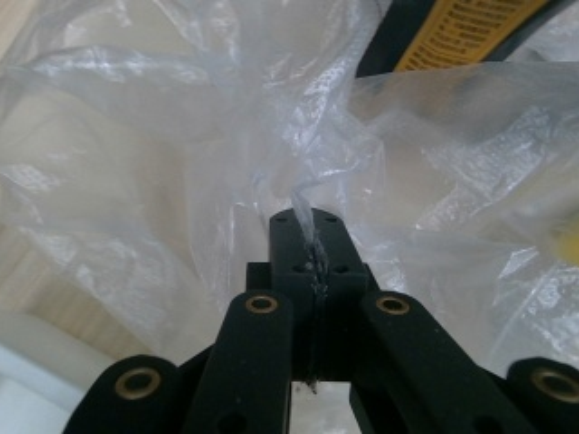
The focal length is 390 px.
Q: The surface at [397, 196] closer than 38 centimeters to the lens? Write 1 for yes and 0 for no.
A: 1
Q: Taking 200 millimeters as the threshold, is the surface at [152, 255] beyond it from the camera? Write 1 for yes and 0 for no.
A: 0
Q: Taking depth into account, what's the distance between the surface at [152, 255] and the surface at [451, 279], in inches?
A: Around 4.7 inches
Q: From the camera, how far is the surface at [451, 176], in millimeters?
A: Around 169 millimeters
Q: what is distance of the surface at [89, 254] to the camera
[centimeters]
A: Around 16.0 centimeters
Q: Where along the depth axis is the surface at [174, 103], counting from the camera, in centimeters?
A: Around 17.0 centimeters
